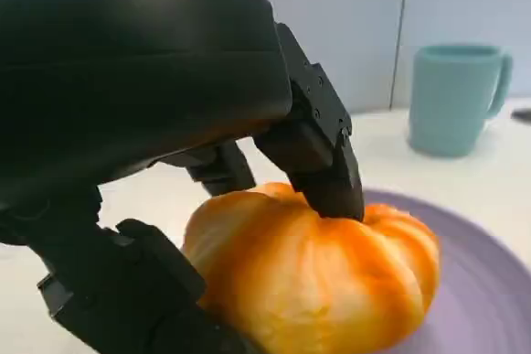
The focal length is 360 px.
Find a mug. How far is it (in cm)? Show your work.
Location: (460, 80)
Opposite edges: (455, 156), (465, 44)
Size in the image = sqrt((465 - 455)^2 + (156 - 44)^2) = 112 px
Real size ≈ 10.5 cm
Depth = focal length * real size / size in the image = 360 * 10.5 / 112 = 33.8 cm
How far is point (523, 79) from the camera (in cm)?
46.8
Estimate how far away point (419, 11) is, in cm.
39.1
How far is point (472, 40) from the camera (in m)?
0.42
